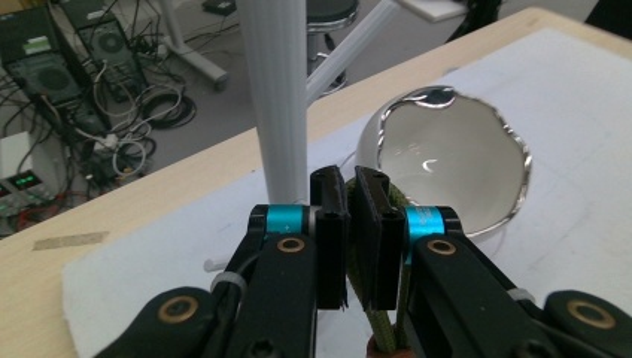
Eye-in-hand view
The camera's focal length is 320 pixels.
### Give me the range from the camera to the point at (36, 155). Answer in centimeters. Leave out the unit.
109.2

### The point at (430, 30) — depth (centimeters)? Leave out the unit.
195.9

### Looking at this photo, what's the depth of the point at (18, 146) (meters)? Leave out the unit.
1.085

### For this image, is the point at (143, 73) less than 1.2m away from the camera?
No

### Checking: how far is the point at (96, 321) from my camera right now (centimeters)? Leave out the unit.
24.6

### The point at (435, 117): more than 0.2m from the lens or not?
Yes

